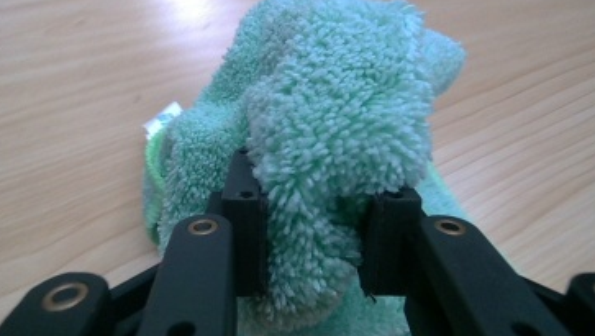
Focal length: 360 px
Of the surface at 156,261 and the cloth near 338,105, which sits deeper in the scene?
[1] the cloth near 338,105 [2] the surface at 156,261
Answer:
[2]
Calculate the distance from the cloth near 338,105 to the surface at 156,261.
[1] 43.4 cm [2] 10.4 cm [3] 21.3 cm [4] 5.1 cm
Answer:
[2]
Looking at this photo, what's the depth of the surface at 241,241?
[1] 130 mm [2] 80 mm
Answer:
[2]
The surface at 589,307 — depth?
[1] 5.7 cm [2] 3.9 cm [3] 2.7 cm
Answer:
[1]
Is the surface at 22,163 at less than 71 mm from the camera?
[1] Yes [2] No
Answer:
[2]
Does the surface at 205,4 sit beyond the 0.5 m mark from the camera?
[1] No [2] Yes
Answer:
[1]
